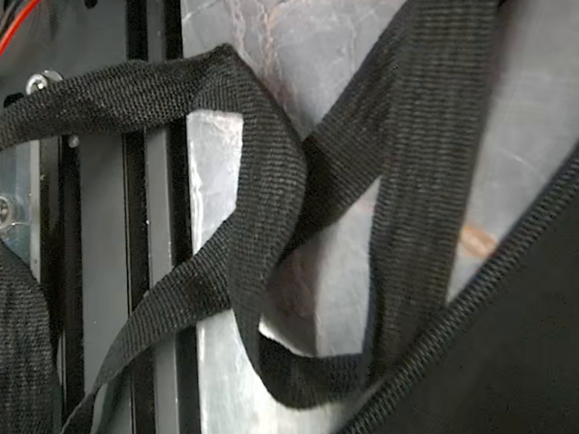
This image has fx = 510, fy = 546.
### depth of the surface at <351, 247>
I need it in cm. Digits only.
15.6

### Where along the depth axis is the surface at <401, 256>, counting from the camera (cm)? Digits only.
14.7

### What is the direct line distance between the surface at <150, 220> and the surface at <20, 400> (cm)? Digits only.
7.5

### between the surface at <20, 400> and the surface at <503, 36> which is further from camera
surface at <20, 400>

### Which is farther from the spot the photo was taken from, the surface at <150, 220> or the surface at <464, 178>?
surface at <150, 220>

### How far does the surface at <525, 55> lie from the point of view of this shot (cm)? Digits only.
14.8

